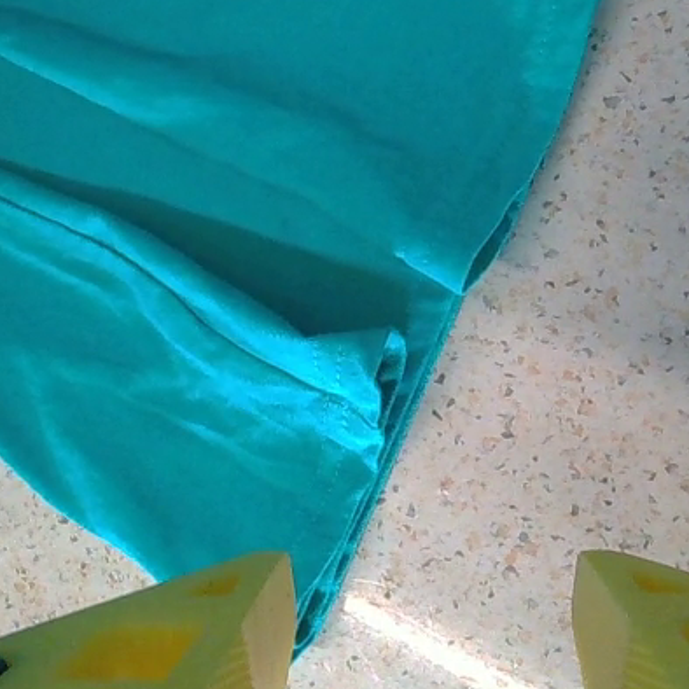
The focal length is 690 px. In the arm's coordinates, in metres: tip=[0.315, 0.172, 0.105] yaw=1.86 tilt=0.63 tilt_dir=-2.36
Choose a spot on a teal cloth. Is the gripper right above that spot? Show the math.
Teal cloth: pixel (200, 158)
Going straight down, the gripper lands at: (547, 488)
Gap right in the image ~ -0.108 m
Gap up in the image ~ 0.102 m
Image right, in the arm's axes = (cos(yaw), sin(yaw)) = (cos(1.86), sin(1.86)) = (-0.285, 0.958)
Image up, in the arm's axes = (-sin(yaw), cos(yaw)) = (-0.958, -0.285)
Move = gap right * image right + gap up * image up = -0.108 * (-0.285, 0.958) + 0.102 * (-0.958, -0.285) = (-0.067, -0.133) m
Goal = tip + move = (0.315, 0.172) + (-0.067, -0.133) = (0.248, 0.039) m
Distance to move = sqrt((-0.067)**2 + (-0.133)**2) = 0.149 m
Lined up (within 0.02 m)? 0.149 >= 0.02, so no
